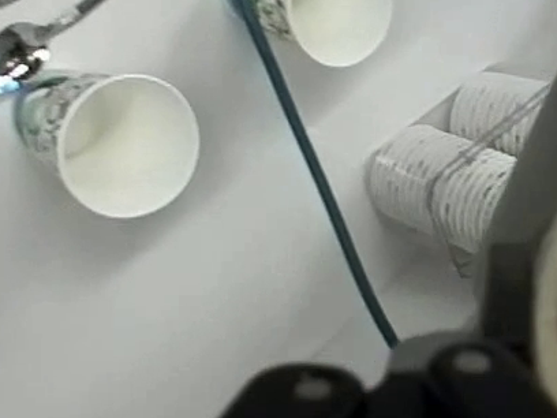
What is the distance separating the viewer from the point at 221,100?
0.802 metres

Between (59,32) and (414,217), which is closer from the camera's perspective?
(59,32)

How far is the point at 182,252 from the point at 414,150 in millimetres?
215

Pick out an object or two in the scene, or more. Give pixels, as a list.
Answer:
- crossing cable (276, 74)

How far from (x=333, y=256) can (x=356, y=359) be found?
10.2cm

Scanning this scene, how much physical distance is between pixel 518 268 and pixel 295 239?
0.732 metres

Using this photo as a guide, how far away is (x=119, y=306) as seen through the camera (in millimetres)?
803

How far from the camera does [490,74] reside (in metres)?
0.943

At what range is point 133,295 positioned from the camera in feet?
2.644

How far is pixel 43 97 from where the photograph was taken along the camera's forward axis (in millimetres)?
671

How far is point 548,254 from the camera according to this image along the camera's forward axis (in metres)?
0.146

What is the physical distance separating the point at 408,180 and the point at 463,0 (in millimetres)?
186

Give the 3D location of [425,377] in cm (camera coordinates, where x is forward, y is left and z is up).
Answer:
(12.0, -1.8, -2.0)

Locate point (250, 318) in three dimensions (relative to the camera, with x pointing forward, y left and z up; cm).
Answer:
(87.5, 2.1, -9.3)

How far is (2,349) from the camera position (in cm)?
76.2

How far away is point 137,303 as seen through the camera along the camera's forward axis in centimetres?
81.2

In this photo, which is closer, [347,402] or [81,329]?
[347,402]

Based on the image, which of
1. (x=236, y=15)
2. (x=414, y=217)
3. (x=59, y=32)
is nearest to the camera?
(x=59, y=32)
